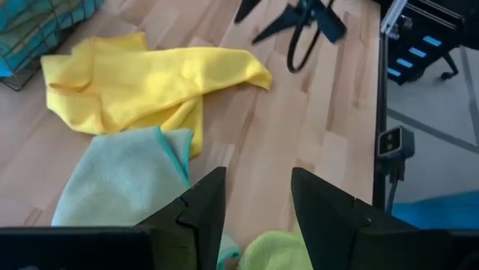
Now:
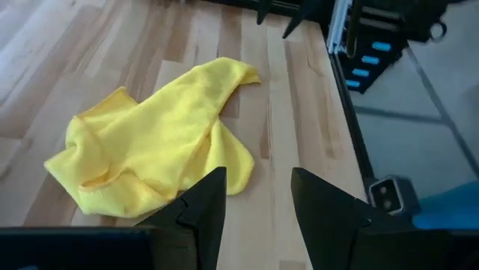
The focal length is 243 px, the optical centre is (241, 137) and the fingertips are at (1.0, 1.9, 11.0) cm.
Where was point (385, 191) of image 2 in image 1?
[391, 138]
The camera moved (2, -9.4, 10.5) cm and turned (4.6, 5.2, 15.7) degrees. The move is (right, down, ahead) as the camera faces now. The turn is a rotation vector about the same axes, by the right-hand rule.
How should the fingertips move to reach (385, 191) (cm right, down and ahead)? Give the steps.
In image 1: (391, 138)
Lens distortion: small
Corrected for the turn = (391, 138) rotated by (-4.6, -5.2, -15.7) degrees = (360, 121)
Shift in y = 121 - 191 = -70 px
Pixels from centre = 121 - 137 = -16 px
Depth = (focal length * move down - pixels from centre * move ahead) / shift = (243 * (-9.4) - (-16) * 10.5) / (-70) = (-2284.2 - (-168)) / (-70) = -2116.2 / (-70) = 30.2 cm
Right of the camera: about 18.2 cm
Down from the camera: about 6.8 cm
Offset = (right, down, depth) - fingertips = (18.2, 6.8, 30.2) - (1.0, 1.9, 11.0) = (17.2, 4.9, 19.2) cm
Between the fingers? no
